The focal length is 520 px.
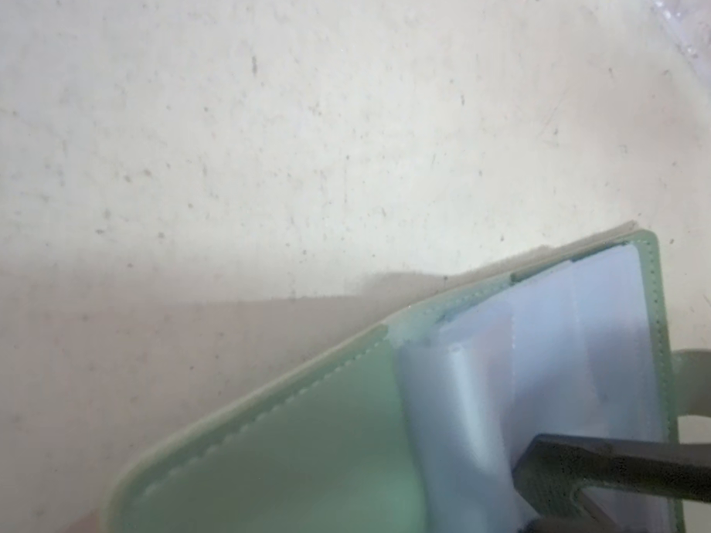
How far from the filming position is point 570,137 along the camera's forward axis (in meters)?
0.138

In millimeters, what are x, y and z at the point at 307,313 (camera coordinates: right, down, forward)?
(-9, 9, 104)

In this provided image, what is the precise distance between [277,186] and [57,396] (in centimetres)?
4.9

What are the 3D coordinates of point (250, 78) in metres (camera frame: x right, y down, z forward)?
(-0.019, -0.032, 0.097)

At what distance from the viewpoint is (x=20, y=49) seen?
8.2 centimetres

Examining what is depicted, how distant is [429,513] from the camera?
10.4 cm

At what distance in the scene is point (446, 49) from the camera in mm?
118

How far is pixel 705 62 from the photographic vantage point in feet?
0.552

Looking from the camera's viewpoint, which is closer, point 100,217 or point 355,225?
point 100,217

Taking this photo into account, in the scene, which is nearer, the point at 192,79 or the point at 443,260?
the point at 192,79

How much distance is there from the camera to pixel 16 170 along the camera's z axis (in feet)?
0.269

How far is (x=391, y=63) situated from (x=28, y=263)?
76 millimetres

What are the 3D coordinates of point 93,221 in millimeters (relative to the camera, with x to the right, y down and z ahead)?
(-42, -7, 87)

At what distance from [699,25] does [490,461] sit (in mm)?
155

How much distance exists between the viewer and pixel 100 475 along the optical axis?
3.50 inches

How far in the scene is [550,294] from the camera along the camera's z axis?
127 mm

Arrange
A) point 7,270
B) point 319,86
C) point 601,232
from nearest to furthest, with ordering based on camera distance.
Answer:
point 7,270
point 319,86
point 601,232

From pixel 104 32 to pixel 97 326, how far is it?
0.044 metres

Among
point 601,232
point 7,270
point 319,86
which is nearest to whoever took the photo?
point 7,270

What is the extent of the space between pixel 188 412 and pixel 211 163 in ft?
0.137

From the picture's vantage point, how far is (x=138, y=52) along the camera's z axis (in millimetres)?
89

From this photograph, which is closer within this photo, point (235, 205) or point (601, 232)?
point (235, 205)

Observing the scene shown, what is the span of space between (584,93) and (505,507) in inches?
4.08
